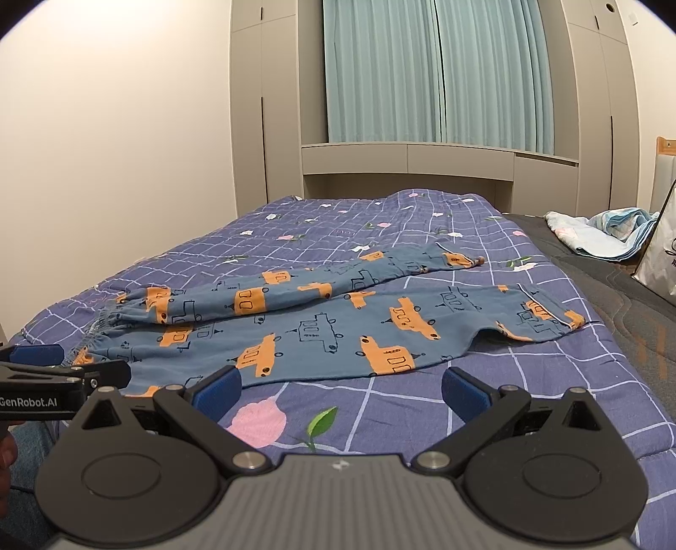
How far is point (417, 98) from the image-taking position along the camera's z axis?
1947 mm

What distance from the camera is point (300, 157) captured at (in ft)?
6.29

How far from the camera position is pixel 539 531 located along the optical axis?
0.102 ft

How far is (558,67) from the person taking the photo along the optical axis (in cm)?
138.5

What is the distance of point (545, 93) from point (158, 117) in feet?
8.60

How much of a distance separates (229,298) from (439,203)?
0.98 meters

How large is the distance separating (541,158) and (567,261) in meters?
1.30

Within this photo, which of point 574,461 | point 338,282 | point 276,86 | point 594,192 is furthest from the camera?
point 276,86

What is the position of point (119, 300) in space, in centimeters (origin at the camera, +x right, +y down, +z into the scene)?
(-36.7, 0.9, 42.5)

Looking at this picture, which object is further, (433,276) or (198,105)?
(198,105)

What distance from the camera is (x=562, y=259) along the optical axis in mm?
686

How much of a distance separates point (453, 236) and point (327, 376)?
0.60 metres

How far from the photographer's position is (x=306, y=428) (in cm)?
20.5

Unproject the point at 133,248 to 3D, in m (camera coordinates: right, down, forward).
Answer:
(-1.074, -0.242, 1.351)

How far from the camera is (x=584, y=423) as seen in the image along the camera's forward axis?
6.4cm

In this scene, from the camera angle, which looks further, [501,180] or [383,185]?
[383,185]

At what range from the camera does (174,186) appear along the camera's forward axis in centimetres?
156.5

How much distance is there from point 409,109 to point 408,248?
6.316ft

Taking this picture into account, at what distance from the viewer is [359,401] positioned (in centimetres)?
23.4

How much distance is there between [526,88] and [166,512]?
2.65 m

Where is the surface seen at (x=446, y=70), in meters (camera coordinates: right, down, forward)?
(0.769, -1.655, 1.790)

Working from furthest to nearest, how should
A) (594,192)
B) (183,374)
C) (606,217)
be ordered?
(594,192)
(606,217)
(183,374)

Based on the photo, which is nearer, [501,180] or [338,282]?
[338,282]
